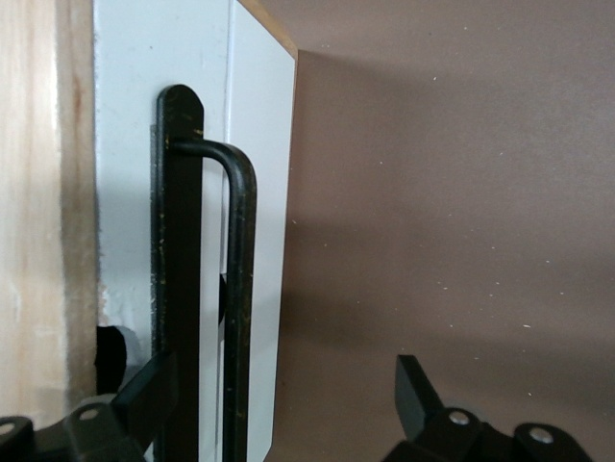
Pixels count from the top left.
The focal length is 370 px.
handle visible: yes
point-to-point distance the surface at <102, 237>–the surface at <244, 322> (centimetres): 6.5
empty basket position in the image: not in frame
